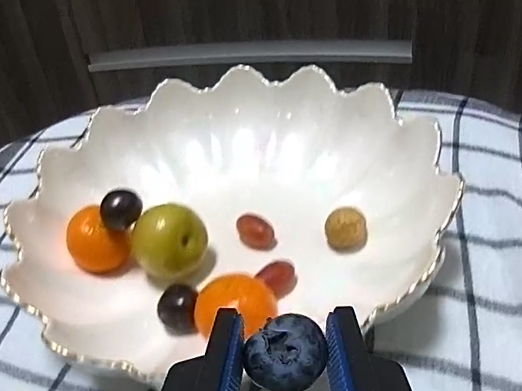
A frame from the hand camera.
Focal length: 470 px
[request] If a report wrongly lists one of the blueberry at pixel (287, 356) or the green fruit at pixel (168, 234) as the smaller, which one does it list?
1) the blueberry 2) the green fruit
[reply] 2
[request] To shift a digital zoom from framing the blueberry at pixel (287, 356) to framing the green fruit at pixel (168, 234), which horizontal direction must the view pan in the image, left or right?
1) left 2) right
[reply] 1
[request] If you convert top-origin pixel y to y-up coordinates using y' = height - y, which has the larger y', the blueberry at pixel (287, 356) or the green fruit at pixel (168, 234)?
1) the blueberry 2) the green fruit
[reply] 2
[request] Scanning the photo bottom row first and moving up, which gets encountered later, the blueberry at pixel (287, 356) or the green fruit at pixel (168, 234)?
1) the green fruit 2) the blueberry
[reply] 1
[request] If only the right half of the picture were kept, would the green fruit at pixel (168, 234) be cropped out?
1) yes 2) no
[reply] 1
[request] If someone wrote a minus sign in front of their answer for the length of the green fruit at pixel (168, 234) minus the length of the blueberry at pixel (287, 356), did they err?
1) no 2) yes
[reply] 2
